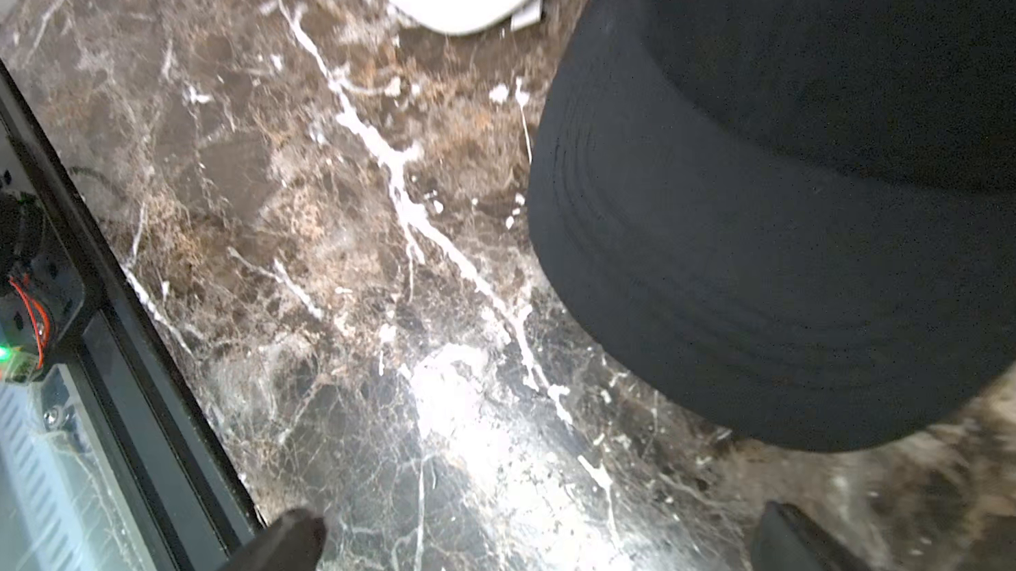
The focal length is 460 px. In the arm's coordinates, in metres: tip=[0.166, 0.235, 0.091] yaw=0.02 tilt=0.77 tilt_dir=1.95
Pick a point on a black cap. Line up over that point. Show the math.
Black cap: at (813, 192)
Spot straight below the gripper: (613, 471)
Offset right in the image ~ 0.070 m
Offset up in the image ~ 0.082 m
Image right, in the arm's axes = (cos(yaw), sin(yaw)) = (cos(0.02), sin(0.02)) = (1.000, 0.020)
Image up, in the arm's axes = (-sin(yaw), cos(yaw)) = (-0.020, 1.000)
Move = offset right * image right + offset up * image up = 0.070 * (1.000, 0.020) + 0.082 * (-0.020, 1.000) = (0.068, 0.083) m
Goal = tip + move = (0.166, 0.235) + (0.068, 0.083) = (0.234, 0.318) m
Length of the move = sqrt(0.068**2 + 0.083**2) = 0.107 m
Lined up to begin with (within 0.02 m)? 0.107 >= 0.02, so no
